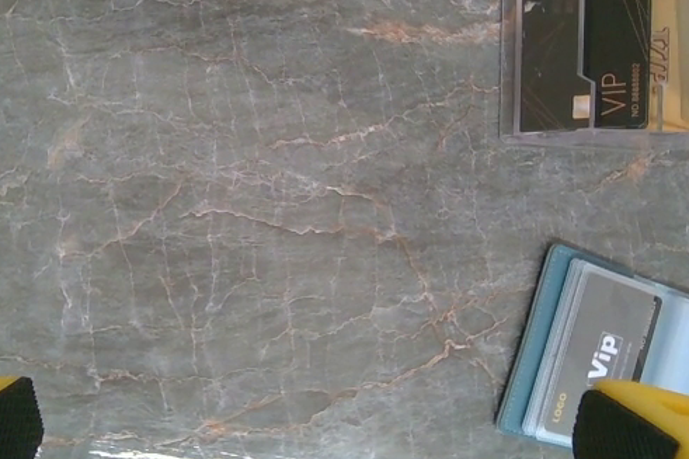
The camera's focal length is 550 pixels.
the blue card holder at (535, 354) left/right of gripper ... right
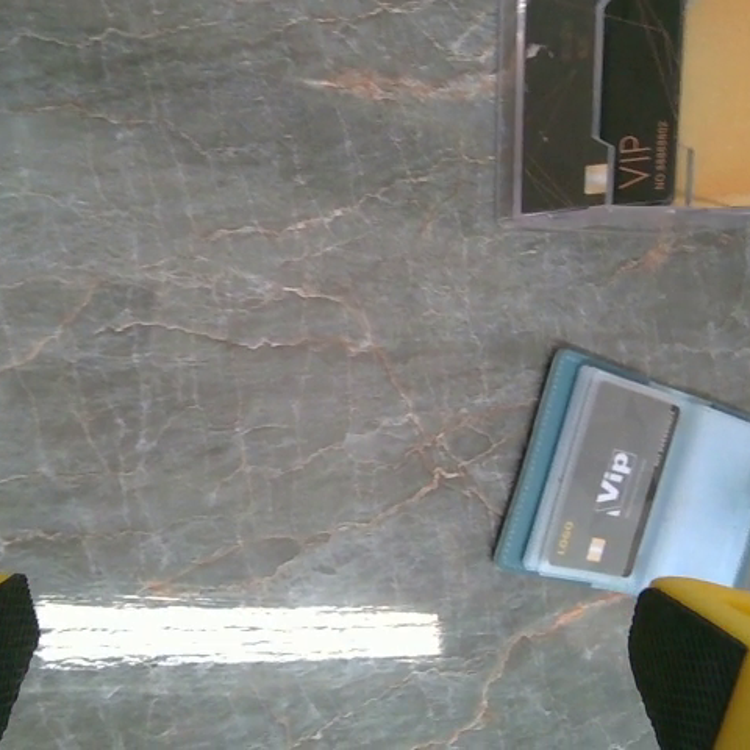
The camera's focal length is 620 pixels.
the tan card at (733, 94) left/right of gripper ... right
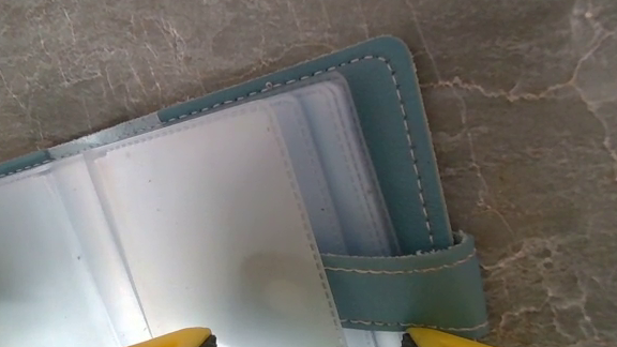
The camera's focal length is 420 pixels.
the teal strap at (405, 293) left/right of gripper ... right
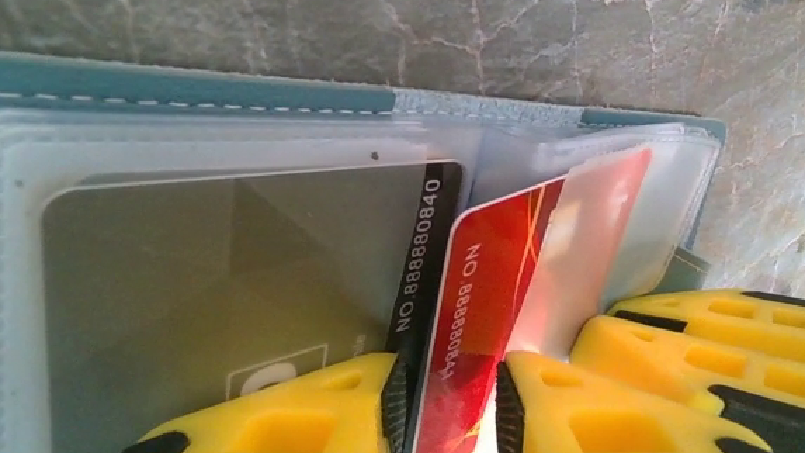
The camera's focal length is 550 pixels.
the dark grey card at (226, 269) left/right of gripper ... left
